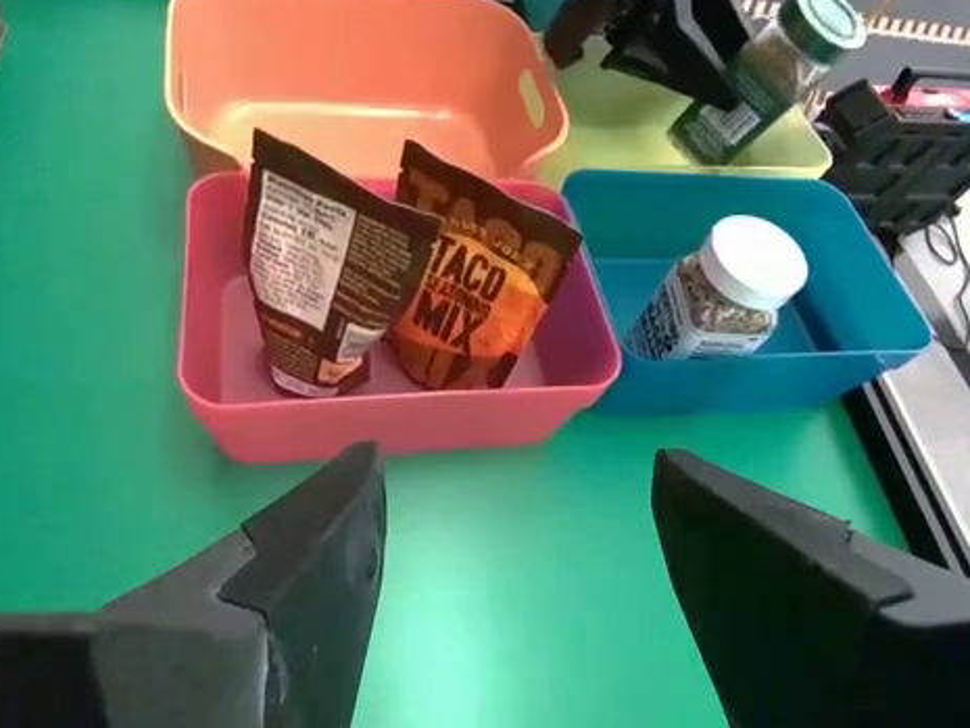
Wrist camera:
**Should a planner that only sees the left half of the picture be able to grasp the green cap at <820, 21>?**
no

**Which vertical edge of the picture, right or left, is nearest to the pink tray at <270, 426>?**
left

